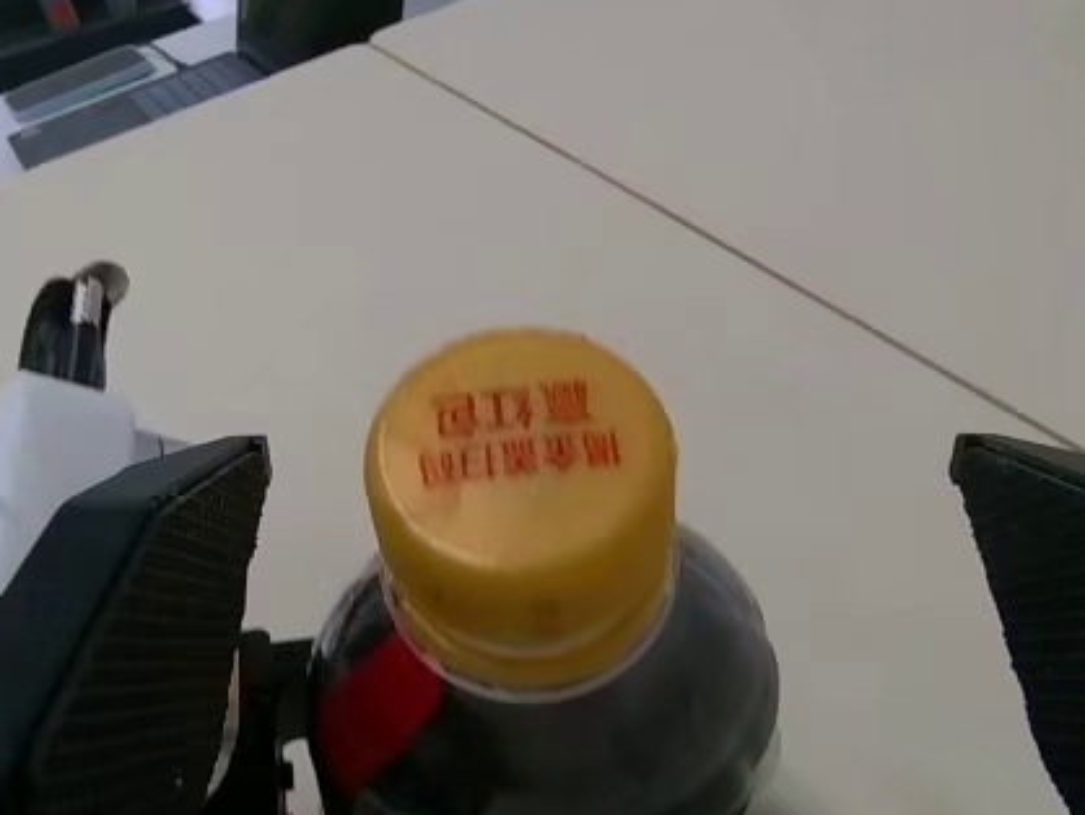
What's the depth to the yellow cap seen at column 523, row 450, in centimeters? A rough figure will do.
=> I'd estimate 10 cm.
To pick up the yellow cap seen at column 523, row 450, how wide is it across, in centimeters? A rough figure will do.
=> Approximately 3 cm.
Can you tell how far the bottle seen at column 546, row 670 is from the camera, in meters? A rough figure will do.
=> That's 0.10 m.
